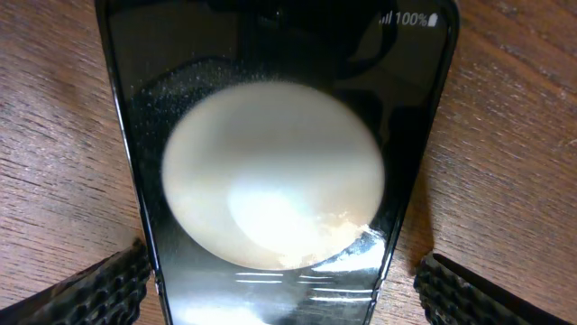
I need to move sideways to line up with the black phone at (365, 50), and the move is 18 millimeters to the right.
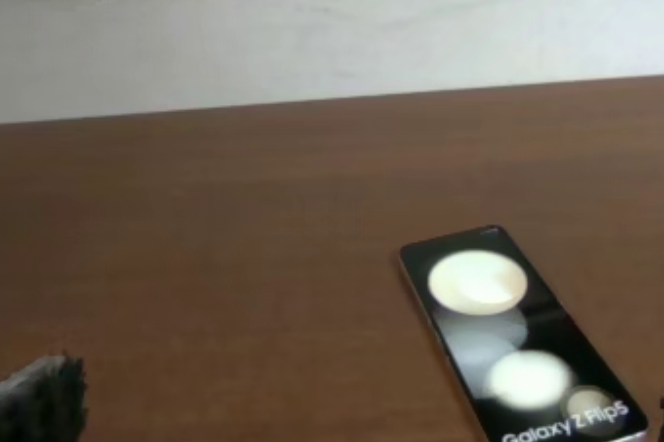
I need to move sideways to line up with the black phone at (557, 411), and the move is 76 millimeters to the right.
